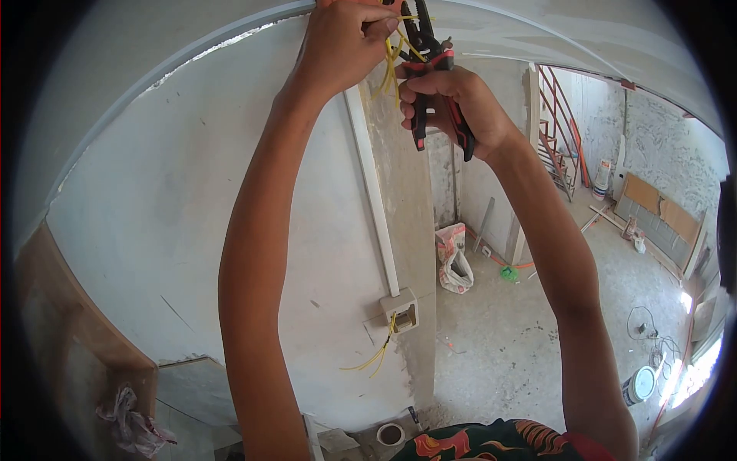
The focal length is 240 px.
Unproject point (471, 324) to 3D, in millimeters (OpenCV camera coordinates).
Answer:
(865, 813, 1917)

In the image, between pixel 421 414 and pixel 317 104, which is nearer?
pixel 317 104

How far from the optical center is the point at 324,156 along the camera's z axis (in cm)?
31.8

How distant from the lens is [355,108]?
0.287 meters

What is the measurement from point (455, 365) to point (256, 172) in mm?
2037

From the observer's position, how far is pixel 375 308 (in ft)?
1.768

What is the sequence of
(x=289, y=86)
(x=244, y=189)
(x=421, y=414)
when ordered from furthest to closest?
(x=421, y=414) → (x=244, y=189) → (x=289, y=86)

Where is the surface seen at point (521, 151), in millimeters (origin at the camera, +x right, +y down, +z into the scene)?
(130, -75, 173)

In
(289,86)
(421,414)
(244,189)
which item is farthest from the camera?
(421,414)

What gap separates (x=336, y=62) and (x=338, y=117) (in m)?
0.156

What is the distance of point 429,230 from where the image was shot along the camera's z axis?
0.468 m

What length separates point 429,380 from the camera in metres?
1.007

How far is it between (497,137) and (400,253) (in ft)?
1.085

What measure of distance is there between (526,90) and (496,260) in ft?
6.125

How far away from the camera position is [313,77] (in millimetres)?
145

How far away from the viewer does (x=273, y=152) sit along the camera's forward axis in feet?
0.531

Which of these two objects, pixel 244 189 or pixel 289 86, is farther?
pixel 244 189

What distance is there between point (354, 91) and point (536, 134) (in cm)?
192.4

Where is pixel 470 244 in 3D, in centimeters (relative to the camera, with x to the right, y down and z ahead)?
(115.8, 11.4, 274.6)

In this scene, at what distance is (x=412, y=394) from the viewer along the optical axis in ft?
3.592

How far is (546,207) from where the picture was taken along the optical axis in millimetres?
193

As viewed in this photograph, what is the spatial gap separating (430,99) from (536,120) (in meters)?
1.898
